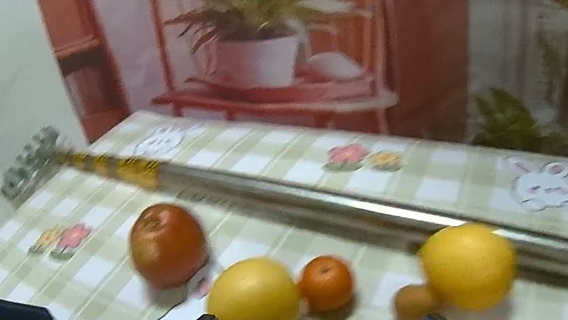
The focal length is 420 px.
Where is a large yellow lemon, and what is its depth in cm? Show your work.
Pixel: (467, 261)
Edges: (461, 225), (479, 309)
Apparent size = √((479 − 461)² + (309 − 225)²) = 86 px
True size ≈ 5.2 cm
Distance = focal length × true size / apparent size = 420 × 5.2 / 86 = 25.4 cm
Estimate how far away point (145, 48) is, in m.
0.68
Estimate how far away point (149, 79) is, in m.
0.72
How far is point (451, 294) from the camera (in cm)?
24.3
